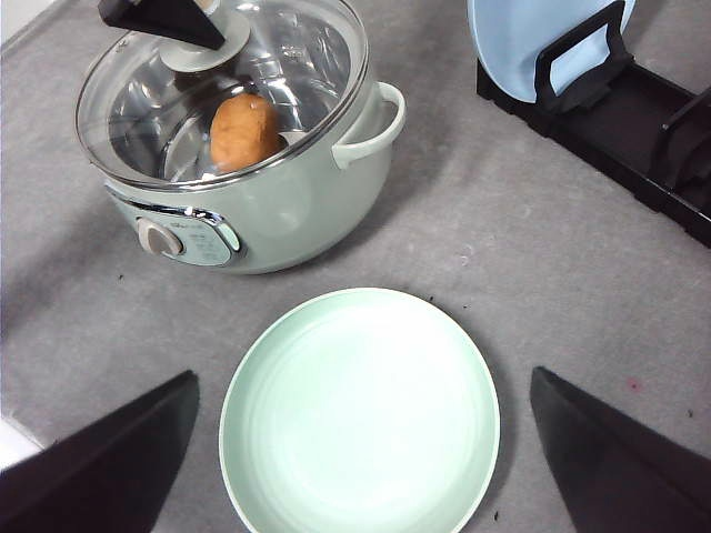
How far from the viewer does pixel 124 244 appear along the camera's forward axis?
0.505 metres

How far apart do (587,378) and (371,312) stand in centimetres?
16.6

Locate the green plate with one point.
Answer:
[358, 414]

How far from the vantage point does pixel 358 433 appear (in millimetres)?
366

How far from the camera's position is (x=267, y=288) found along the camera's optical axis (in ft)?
1.476

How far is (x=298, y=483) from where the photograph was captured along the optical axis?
1.167ft

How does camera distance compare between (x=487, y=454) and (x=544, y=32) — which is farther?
(x=544, y=32)

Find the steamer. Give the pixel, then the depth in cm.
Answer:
(279, 212), 36.8 cm

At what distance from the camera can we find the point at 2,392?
17.36 inches

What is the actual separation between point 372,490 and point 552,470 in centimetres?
25.9

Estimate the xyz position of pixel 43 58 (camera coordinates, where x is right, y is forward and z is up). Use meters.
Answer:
(-0.454, 0.711, 0.293)

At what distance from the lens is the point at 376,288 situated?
431 mm

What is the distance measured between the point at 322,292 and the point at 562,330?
0.645ft

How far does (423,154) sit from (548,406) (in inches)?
16.18

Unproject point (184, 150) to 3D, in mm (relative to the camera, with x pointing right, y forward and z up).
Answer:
(-167, 468, 106)

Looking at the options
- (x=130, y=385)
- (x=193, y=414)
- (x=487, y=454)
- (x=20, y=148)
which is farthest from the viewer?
(x=20, y=148)

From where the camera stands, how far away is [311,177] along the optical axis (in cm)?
36.0

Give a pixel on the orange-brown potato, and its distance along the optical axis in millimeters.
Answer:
[246,130], 418 millimeters

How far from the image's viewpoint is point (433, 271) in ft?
1.412

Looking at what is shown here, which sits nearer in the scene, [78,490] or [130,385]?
[78,490]
